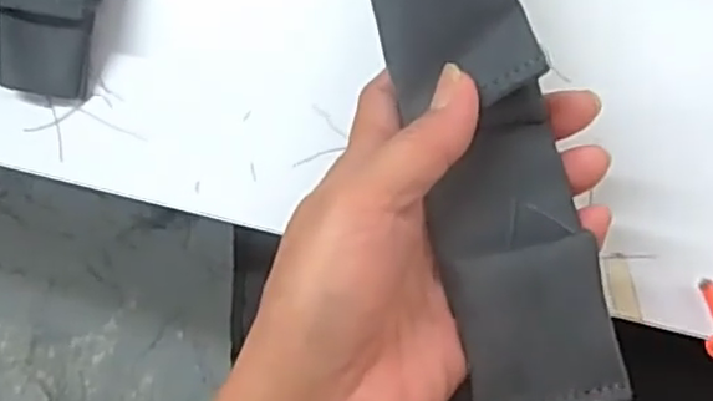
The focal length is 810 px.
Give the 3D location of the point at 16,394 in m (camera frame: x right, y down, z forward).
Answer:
(-0.509, 0.289, 1.213)

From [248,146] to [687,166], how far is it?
0.18 metres

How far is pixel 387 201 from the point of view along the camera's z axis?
22.1 cm

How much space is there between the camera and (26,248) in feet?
3.84

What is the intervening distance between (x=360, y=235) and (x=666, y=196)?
17.0 cm

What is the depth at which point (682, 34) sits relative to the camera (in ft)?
1.07

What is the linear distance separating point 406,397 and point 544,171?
8.3 cm

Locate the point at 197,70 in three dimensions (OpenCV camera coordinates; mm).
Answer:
(-70, -58, 354)

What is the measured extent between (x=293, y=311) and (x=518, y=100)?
4.05 inches

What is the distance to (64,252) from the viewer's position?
1163mm

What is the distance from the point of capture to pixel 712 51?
325 millimetres

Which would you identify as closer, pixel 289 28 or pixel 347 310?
pixel 347 310

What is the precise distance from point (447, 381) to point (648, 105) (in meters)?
0.16

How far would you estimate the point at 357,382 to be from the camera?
0.22 metres

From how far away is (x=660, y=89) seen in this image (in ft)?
1.08

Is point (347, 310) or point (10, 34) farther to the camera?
point (10, 34)

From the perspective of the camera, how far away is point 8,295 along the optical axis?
46.77 inches

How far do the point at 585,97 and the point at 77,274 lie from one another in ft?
3.40

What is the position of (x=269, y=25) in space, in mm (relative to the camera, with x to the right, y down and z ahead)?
(-38, -76, 347)

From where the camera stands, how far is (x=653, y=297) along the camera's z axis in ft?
1.08
